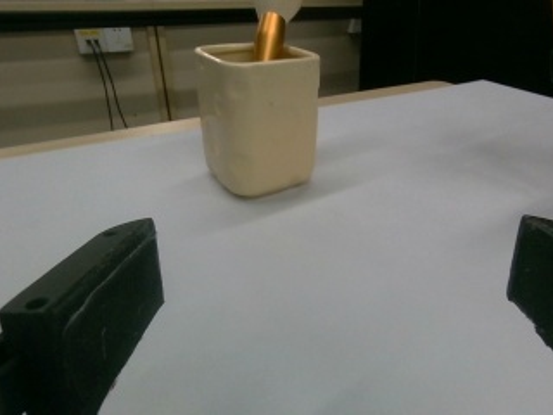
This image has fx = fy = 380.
How wide does the cup located at (258, 95) measure? In centimeters, please. 9.6 cm
How far do you reckon the cup located at (258, 95) is from the makeup brush located at (273, 30)? In centimeters, please. 7.7 cm
Let me know the depth of the makeup brush located at (273, 30). In centimeters, please. 30.5 cm
